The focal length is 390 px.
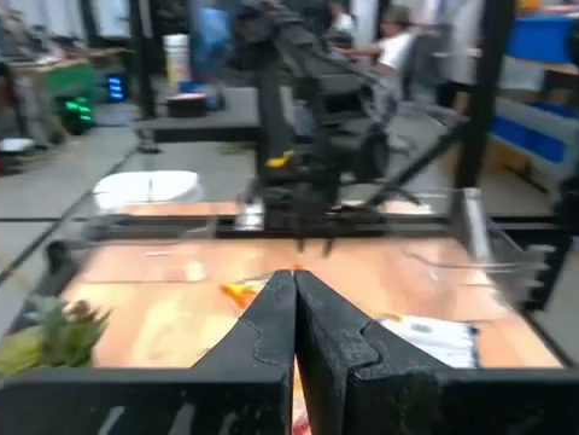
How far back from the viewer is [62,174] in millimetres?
3375

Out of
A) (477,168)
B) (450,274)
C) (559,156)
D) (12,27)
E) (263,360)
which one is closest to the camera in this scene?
(263,360)

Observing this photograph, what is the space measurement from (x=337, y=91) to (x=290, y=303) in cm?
49.9

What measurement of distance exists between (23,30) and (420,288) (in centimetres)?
434.7

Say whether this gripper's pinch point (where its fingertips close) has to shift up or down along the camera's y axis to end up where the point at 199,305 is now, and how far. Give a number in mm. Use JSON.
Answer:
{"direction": "down", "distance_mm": 116}

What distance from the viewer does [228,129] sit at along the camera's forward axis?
39.84 inches

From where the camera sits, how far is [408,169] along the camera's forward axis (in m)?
0.754

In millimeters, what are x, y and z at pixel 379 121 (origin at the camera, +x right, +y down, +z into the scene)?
(113, -121, 507)

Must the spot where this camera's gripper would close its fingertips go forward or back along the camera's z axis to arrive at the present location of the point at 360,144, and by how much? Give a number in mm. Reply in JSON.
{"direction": "forward", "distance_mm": 388}

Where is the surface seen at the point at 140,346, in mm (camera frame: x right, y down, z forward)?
(-204, 176, 516)

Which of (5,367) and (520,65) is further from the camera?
(520,65)

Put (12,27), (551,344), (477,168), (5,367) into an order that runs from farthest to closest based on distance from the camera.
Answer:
(12,27), (477,168), (551,344), (5,367)

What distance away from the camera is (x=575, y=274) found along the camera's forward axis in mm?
2138

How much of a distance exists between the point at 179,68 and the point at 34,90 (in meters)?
3.515

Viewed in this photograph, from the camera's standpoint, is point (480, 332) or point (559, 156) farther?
point (559, 156)

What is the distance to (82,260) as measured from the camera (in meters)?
0.652

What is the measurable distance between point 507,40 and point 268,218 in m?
0.498

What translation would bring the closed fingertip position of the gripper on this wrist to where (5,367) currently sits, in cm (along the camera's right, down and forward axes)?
(-30.6, 14.1, 28.0)

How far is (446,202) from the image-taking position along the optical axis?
0.774 m

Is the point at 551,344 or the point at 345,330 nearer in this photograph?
the point at 345,330

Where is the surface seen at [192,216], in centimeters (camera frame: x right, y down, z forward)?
(-20.5, -0.1, 81.0)

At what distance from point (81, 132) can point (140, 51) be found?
3854 millimetres

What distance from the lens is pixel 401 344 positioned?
0.065 metres

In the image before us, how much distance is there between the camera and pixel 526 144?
224.6 centimetres

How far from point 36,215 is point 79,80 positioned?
84.34 inches

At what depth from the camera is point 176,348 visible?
51.6cm

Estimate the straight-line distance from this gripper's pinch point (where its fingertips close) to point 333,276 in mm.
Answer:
571
